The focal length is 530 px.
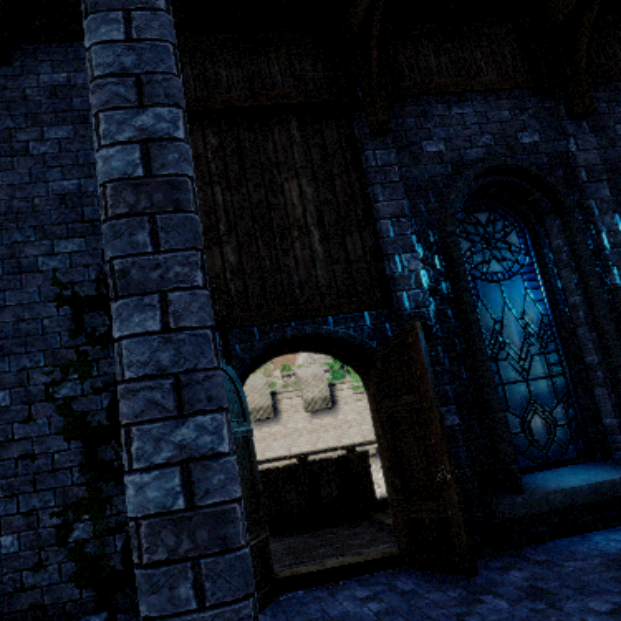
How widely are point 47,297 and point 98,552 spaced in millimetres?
2851

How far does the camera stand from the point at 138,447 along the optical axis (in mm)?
2265

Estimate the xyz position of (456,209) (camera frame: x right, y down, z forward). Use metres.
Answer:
(1.81, -1.28, 6.93)

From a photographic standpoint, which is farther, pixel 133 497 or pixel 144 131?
pixel 144 131

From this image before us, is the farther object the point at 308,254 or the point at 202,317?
the point at 308,254

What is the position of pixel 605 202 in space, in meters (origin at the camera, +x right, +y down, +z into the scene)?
(3.99, -1.47, 7.69)

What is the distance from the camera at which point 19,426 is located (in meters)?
5.45

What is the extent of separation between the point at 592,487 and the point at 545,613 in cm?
230

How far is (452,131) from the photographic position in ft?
24.8

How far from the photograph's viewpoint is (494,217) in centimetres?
782

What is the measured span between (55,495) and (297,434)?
21805 mm

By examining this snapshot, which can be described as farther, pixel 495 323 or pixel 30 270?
pixel 495 323

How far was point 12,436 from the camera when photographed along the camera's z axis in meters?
5.42

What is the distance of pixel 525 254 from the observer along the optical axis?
7.79m

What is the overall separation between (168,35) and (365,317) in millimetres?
4448

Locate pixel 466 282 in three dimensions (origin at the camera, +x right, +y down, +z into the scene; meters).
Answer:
(1.88, -0.34, 6.70)

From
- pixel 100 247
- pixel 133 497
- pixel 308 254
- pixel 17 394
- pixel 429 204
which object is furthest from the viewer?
pixel 429 204

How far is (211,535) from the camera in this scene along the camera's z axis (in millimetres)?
2234

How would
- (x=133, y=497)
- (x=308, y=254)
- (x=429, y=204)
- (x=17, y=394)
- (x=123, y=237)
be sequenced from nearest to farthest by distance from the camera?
(x=133, y=497) < (x=123, y=237) < (x=17, y=394) < (x=308, y=254) < (x=429, y=204)

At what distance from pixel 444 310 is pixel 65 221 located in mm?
4785

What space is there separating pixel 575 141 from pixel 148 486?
25.5ft

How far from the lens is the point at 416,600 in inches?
201

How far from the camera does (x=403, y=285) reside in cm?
675
